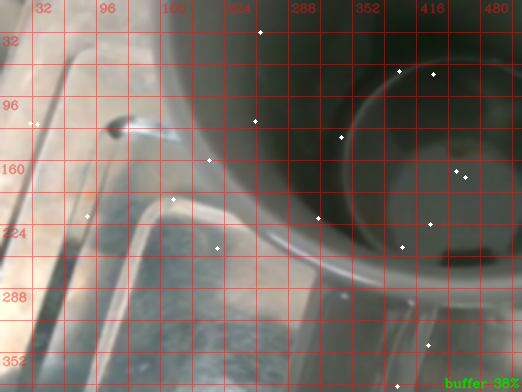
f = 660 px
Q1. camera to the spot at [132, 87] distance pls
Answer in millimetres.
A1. Approx. 219 mm.

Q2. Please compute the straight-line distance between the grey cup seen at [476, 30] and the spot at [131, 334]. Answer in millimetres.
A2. Approx. 132 mm.

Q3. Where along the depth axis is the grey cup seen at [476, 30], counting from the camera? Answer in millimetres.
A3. Approx. 159 mm.

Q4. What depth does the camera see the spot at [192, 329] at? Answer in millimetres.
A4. Approx. 198 mm.

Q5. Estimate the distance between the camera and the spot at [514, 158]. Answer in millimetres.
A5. Approx. 174 mm.

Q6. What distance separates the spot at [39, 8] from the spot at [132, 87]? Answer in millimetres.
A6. Approx. 46 mm.

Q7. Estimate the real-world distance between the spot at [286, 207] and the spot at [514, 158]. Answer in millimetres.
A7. Approx. 107 mm.

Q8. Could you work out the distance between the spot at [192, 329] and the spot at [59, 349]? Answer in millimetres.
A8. Approx. 44 mm.

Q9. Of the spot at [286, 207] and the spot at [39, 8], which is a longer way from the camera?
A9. The spot at [39, 8].

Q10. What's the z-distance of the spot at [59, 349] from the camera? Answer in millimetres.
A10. Approx. 209 mm.

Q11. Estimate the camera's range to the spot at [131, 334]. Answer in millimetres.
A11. Approx. 203 mm.

